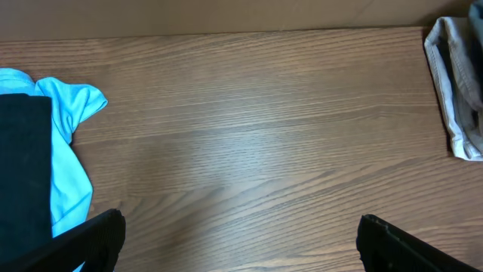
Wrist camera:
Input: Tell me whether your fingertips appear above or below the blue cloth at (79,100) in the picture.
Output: below
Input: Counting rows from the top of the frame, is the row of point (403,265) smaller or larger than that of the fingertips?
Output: larger
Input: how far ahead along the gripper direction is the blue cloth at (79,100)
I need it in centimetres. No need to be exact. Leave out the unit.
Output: 27
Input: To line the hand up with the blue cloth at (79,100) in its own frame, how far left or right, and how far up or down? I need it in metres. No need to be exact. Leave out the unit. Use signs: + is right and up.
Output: [-0.24, -0.04]
